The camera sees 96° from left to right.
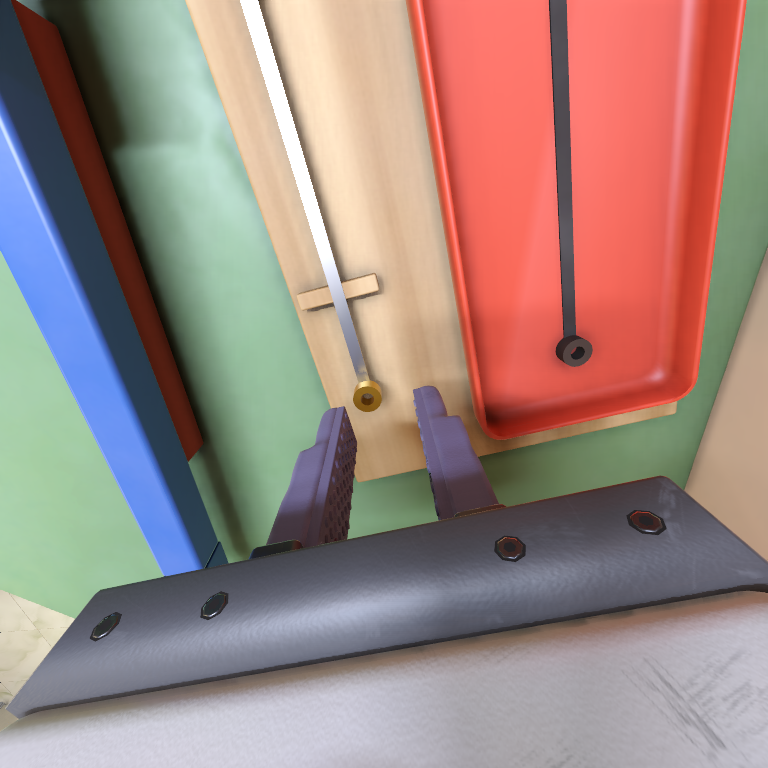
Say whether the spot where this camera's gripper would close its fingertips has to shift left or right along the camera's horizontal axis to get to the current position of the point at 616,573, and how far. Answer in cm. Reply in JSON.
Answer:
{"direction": "right", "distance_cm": 3.2}

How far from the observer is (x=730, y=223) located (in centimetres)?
17.3

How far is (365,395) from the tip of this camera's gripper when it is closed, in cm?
4.7

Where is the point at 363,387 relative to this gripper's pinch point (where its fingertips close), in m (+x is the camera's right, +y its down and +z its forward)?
(-0.011, -0.013, 0.025)

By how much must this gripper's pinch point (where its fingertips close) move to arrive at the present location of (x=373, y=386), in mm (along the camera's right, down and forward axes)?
(-5, -13, 26)

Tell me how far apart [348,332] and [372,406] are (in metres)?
0.041

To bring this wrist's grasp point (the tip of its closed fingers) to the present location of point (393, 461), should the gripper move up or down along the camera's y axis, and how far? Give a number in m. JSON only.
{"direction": "down", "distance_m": 0.034}

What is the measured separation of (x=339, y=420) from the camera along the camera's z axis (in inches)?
5.41

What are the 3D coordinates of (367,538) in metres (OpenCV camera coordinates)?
(-0.003, 0.028, 0.063)

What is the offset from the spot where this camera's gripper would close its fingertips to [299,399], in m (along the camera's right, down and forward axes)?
(-0.051, -0.005, 0.056)

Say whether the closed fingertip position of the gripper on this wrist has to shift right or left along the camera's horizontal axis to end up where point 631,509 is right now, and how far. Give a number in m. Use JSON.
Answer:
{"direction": "right", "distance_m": 0.040}

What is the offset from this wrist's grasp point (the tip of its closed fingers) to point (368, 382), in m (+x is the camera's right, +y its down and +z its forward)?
(-0.008, -0.015, 0.029)

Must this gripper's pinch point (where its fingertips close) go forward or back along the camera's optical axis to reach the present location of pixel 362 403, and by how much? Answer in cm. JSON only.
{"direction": "forward", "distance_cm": 2.9}

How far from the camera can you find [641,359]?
18.7 centimetres

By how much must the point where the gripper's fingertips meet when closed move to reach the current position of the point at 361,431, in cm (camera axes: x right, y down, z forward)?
(-1.4, 1.4, 5.4)

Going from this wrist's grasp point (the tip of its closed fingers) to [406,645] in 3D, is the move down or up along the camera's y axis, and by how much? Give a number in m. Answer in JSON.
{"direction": "down", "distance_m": 0.021}

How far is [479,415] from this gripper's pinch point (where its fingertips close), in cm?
5.7

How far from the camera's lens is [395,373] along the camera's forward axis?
0.629ft
